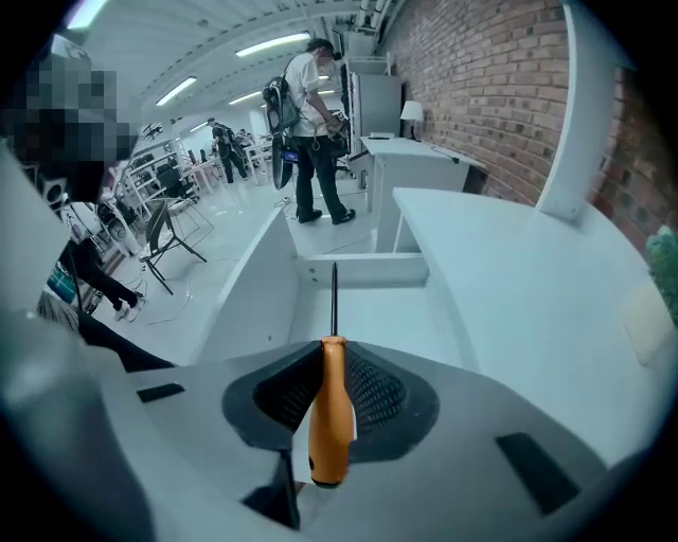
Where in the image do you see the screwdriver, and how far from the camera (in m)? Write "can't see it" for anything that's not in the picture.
x=331, y=408, 0.088 meters
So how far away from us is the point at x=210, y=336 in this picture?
0.116 meters
